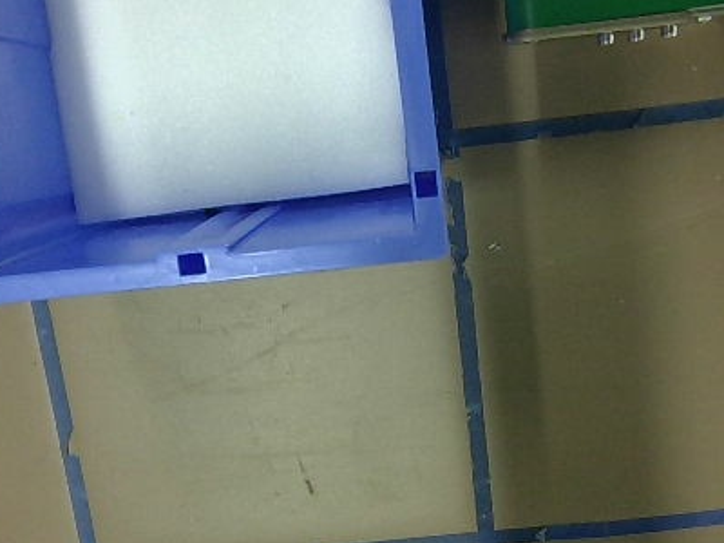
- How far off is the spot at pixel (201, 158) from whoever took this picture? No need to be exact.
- 43 cm
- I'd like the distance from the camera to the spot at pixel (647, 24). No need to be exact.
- 37 cm
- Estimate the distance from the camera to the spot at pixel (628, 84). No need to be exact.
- 44 cm
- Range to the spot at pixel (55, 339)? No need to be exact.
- 50 cm
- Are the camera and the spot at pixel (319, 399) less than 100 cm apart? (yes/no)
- yes
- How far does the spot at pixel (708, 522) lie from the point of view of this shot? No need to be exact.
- 49 cm
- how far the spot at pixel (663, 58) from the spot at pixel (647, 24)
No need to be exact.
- 7 cm
